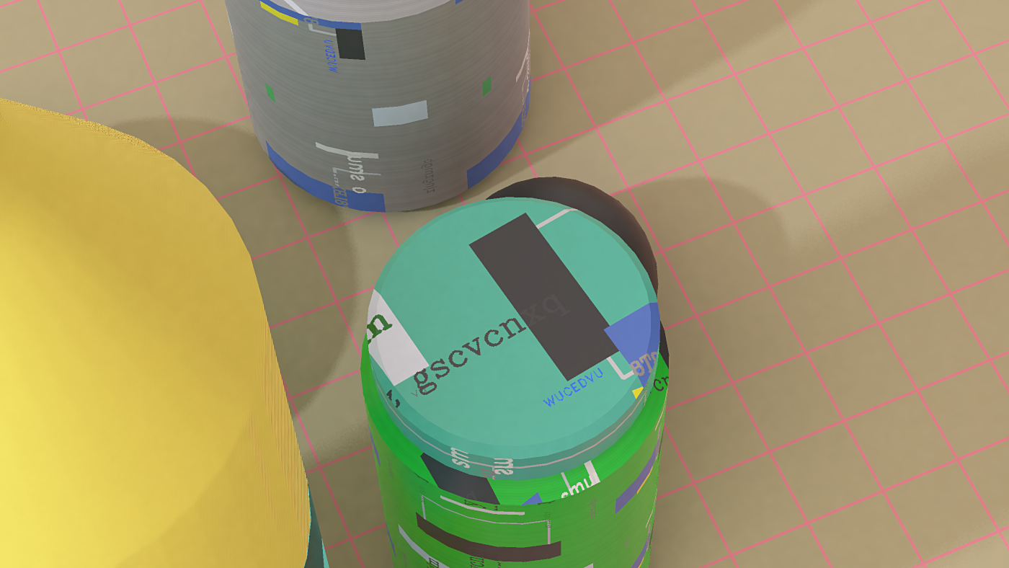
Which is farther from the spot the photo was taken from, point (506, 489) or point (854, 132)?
Point (854, 132)
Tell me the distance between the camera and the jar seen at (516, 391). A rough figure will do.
46 centimetres
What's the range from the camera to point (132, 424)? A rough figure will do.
33 centimetres
